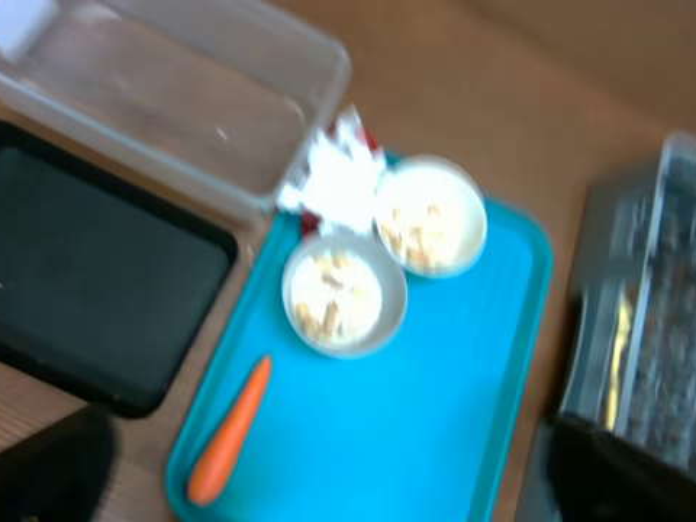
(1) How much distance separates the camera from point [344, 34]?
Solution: Point [344, 34] sits about 22.6 inches away.
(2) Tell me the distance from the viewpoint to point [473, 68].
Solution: Depth: 23.8 inches.
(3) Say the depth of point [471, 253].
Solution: Its depth is about 19.4 inches.
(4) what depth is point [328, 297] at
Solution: Maybe 18.8 inches.
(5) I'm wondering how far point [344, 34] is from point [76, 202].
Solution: About 14.3 inches apart.
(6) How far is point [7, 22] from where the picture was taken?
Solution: Approximately 17.0 inches.
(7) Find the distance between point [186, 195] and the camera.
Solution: The depth is 18.5 inches.
